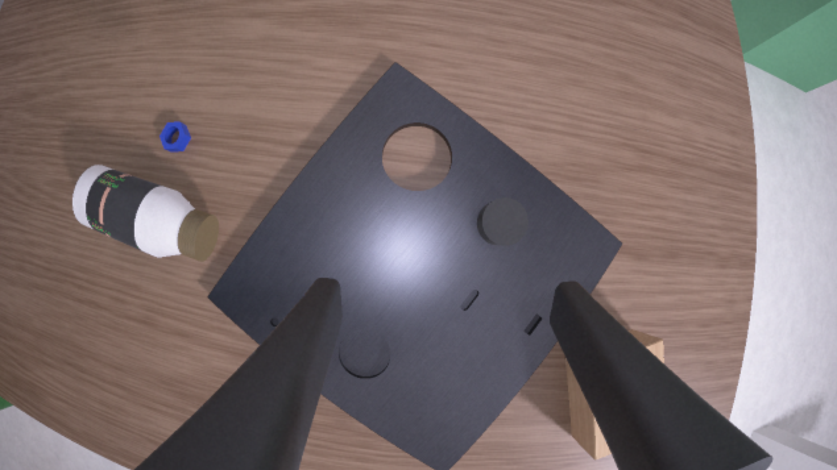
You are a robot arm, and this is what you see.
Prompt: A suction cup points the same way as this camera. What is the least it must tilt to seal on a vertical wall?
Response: Approximately 87°

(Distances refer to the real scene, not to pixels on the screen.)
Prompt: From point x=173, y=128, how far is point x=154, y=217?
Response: Approximately 3.0 inches

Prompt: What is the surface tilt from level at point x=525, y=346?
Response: Approximately 0°

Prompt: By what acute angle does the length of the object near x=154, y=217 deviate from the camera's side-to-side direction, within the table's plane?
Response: Approximately 15°

